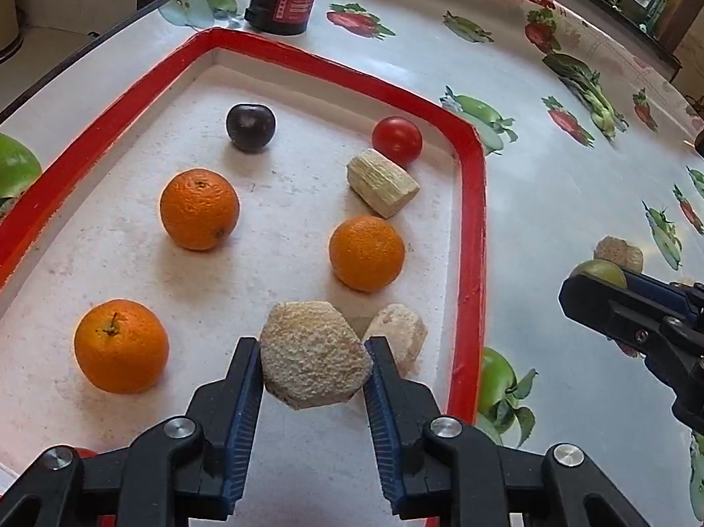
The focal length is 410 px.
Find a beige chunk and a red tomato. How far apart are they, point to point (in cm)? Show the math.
Beige chunk: at (315, 361), depth: about 10.4 cm
Red tomato: at (396, 137), depth: about 24.1 cm
Gap in the image plane: about 10.8 cm
Depth gap = 24.1 - 10.4 = 13.7 cm
Straight-line distance = sqrt(gap in the image plane^2 + depth gap^2) = sqrt(10.8^2 + 13.7^2) = 17.4 cm
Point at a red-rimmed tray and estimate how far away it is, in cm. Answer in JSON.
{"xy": [340, 100], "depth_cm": 28.2}
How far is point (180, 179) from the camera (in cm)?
17.5
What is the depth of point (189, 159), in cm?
22.3
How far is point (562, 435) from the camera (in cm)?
17.9
